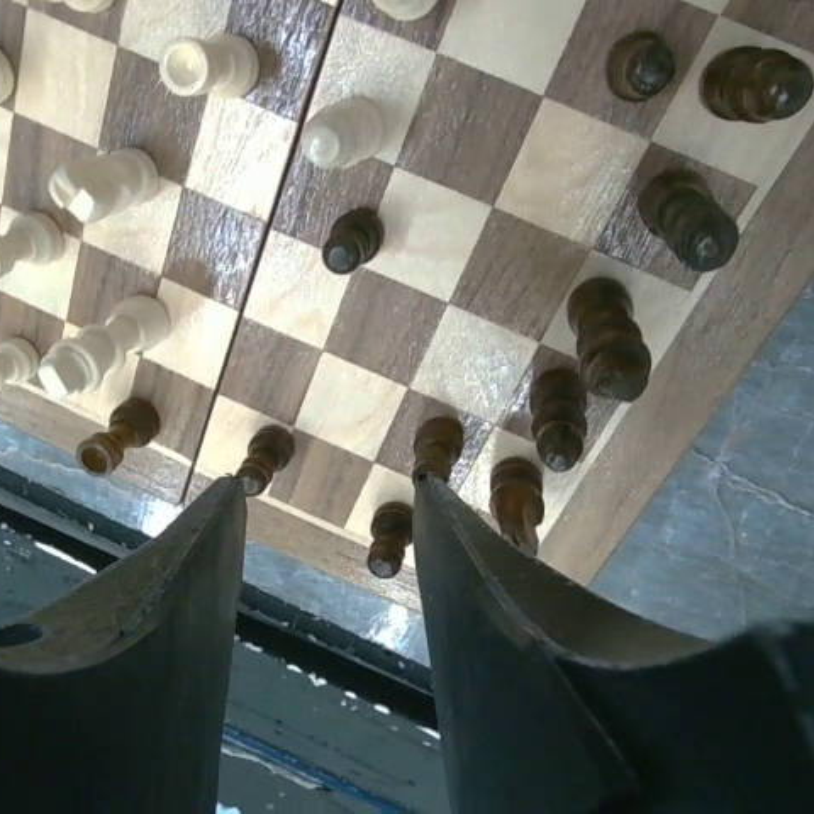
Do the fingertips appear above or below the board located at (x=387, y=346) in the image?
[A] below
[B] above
A
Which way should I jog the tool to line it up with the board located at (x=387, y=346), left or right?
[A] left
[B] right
B
